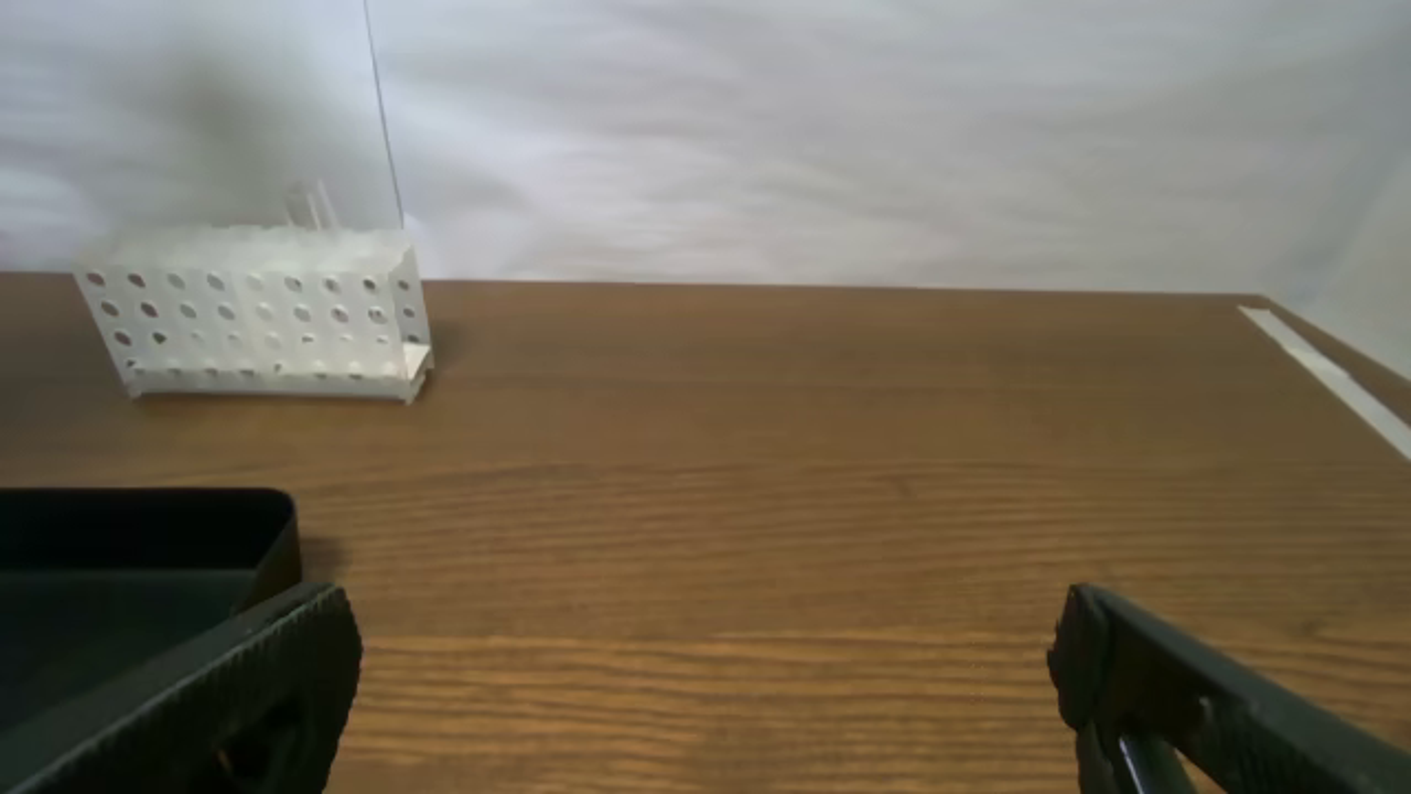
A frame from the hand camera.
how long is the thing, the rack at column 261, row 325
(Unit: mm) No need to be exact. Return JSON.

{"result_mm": 193}

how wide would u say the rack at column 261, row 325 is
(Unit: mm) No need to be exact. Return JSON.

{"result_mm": 103}

